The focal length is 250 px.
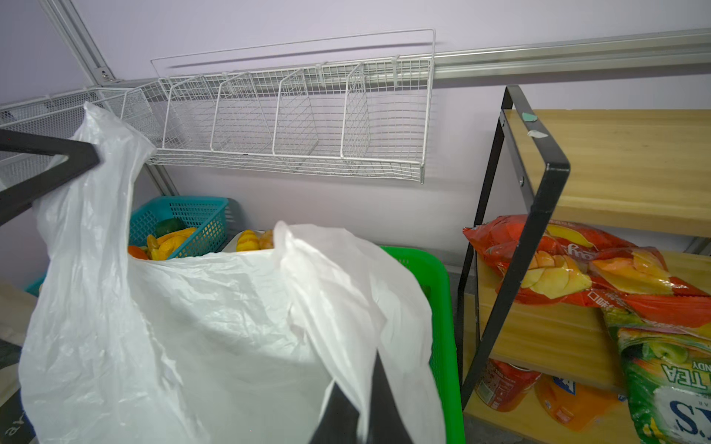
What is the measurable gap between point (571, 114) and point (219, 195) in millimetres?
771

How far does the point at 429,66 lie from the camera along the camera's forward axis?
0.362m

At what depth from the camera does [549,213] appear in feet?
0.505

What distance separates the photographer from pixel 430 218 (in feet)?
1.807

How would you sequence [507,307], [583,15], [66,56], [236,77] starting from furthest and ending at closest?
[66,56], [236,77], [583,15], [507,307]

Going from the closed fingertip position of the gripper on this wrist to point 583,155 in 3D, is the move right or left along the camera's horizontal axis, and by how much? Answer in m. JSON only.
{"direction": "right", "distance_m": 0.176}

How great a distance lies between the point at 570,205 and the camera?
151mm

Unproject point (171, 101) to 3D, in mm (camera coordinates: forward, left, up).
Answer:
(560, 422, 236)

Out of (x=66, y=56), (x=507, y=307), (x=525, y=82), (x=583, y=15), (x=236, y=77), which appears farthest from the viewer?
(x=66, y=56)

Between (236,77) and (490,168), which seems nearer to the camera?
(490,168)

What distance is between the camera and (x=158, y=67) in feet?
1.750

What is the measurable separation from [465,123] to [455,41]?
4.65 inches

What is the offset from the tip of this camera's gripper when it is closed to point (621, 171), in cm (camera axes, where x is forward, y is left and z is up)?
(8.0, -18.5, 7.8)

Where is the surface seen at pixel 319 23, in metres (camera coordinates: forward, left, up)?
(0.400, 0.064, 0.286)

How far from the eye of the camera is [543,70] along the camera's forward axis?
1.084 feet

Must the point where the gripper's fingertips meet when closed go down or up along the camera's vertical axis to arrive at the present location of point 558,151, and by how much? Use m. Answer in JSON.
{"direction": "up", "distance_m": 0.086}

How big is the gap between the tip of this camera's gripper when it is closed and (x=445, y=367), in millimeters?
284

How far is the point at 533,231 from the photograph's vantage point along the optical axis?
6.47 inches

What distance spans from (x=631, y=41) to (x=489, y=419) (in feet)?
1.574

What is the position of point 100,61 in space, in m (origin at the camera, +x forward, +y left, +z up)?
(0.569, 0.592, 0.325)

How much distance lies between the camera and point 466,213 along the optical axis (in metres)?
0.519

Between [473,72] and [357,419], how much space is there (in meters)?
0.408

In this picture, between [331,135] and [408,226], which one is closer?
[331,135]

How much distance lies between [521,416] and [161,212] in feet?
3.063

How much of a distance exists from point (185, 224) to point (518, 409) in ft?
2.863

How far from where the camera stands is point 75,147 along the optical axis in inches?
7.28

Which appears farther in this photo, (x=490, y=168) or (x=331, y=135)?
(x=331, y=135)
